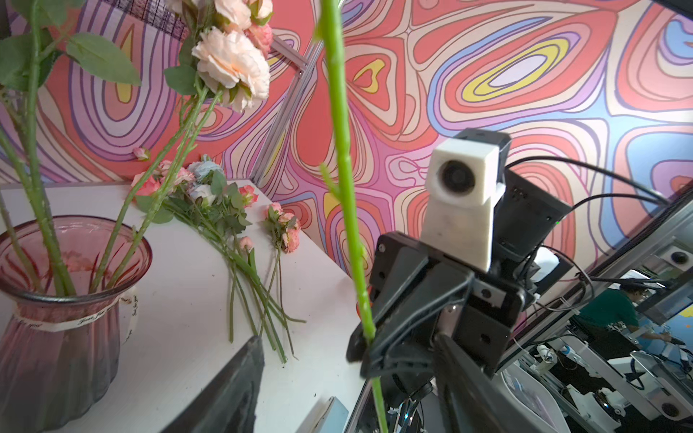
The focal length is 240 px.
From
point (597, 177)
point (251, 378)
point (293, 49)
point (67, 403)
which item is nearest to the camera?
point (251, 378)

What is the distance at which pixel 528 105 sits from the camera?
0.618m

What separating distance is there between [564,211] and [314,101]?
0.821 metres

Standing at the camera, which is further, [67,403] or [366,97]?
[366,97]

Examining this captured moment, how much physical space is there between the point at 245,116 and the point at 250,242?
41.3cm

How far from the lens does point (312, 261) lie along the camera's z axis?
2.522ft

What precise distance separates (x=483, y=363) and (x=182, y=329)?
0.465m

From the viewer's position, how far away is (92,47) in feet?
0.727

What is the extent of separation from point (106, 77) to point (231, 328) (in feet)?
1.307

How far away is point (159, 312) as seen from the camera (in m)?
0.416

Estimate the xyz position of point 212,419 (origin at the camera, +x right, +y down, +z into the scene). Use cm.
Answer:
(-3.6, 5.1, 6.4)

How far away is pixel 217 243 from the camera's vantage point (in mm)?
600

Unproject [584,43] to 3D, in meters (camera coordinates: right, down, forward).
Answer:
(0.546, -0.368, 0.561)

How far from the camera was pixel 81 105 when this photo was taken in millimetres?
479

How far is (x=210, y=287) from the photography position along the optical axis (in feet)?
1.658

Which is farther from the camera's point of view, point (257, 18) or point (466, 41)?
point (466, 41)

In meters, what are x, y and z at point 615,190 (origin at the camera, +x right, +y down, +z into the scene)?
(0.640, -0.049, 0.579)

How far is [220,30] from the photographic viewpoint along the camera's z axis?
0.251m

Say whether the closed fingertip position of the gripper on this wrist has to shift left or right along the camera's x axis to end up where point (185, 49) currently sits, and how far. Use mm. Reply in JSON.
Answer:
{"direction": "left", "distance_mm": 182}

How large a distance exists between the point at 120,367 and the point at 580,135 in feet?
3.255

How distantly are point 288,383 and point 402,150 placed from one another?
24.97 inches

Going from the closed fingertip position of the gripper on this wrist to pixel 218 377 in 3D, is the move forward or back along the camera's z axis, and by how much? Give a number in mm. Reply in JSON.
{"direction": "back", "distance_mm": 21}

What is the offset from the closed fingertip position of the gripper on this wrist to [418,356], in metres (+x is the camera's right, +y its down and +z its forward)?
(0.043, 0.030, 0.052)

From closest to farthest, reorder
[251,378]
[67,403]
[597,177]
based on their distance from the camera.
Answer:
[251,378] < [67,403] < [597,177]

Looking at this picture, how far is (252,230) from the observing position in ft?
2.355

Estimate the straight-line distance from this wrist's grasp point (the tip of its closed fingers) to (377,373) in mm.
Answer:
41

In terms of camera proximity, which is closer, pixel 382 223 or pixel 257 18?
pixel 257 18
